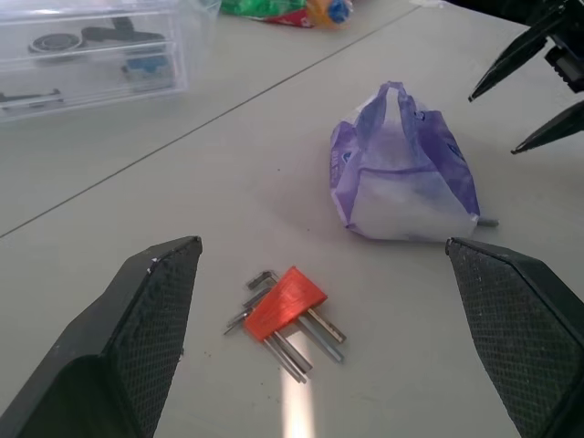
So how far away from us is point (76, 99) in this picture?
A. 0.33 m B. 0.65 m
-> A.
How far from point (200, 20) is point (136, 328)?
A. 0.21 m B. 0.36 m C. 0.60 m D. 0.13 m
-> B.
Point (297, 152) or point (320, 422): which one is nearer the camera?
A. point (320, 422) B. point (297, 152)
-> A.
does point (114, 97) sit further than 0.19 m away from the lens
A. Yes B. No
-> A.
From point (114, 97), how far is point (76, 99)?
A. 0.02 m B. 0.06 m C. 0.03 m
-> C.
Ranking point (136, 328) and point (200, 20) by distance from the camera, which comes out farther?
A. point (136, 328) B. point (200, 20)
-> B.
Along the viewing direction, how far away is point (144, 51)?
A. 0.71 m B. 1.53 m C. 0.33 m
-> C.
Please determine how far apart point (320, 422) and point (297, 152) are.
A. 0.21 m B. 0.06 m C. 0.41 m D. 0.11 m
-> A.
